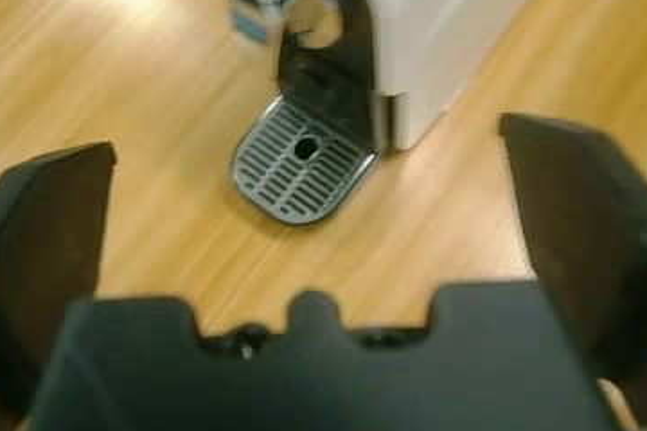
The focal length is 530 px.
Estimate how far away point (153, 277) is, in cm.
37.4
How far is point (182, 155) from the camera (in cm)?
40.5
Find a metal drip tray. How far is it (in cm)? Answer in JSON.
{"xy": [297, 166], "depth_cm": 36.3}
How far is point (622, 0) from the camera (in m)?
0.399
